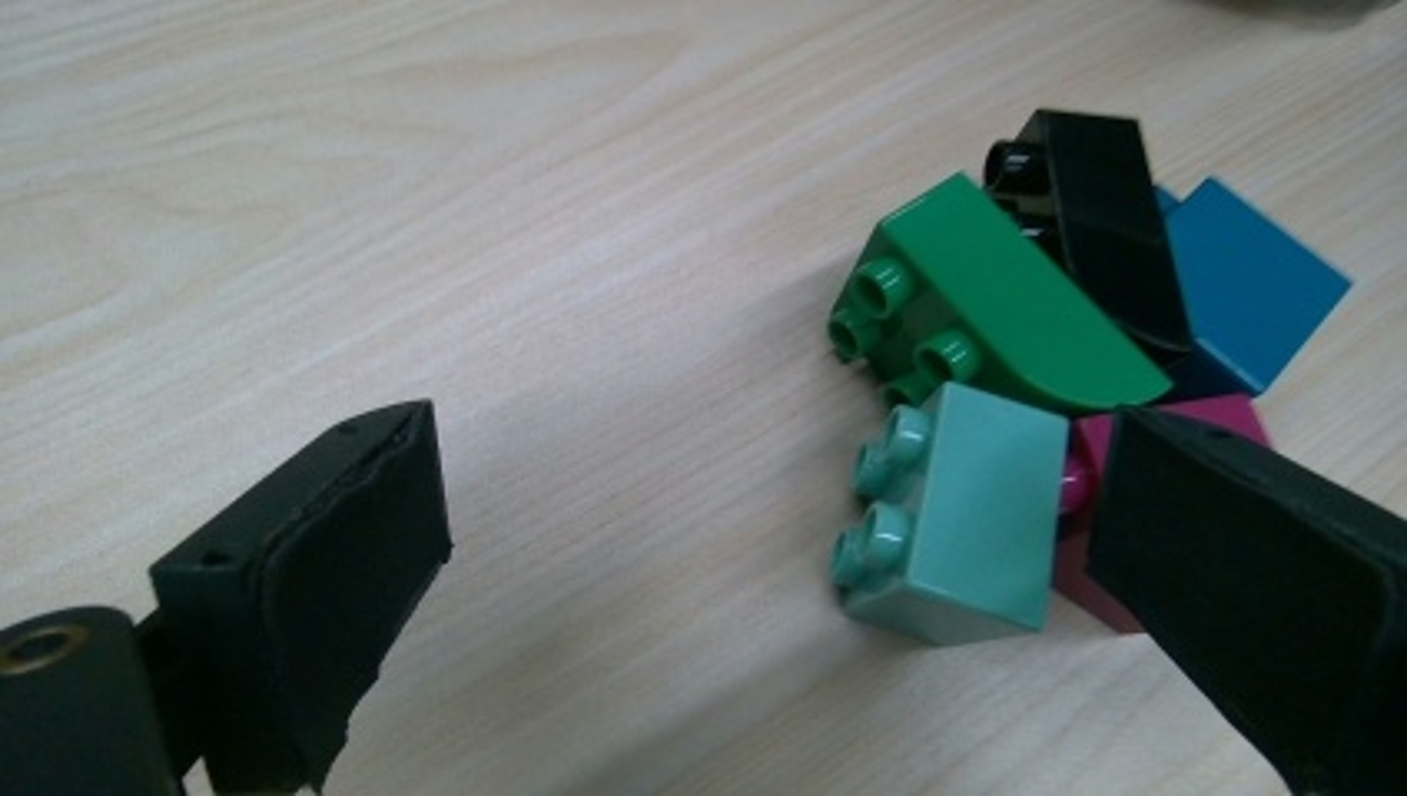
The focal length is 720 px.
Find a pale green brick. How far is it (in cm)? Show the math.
Pixel: (963, 512)
Edge pixels: (866, 506), (1054, 527)
Size in pixels = √((1054 − 866)² + (527 − 506)²) = 189 px
True size ≈ 2.5 cm
Depth = focal length × true size ÷ size in pixels = 720 × 2.5 ÷ 189 = 9.5 cm
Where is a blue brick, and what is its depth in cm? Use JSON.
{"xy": [1246, 283], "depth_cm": 11.9}
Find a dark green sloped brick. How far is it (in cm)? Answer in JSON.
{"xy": [977, 306], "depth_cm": 11.1}
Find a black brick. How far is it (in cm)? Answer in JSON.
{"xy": [1096, 200], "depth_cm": 12.2}
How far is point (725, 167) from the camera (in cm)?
15.7
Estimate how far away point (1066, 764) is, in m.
0.118
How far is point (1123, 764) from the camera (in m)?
0.118
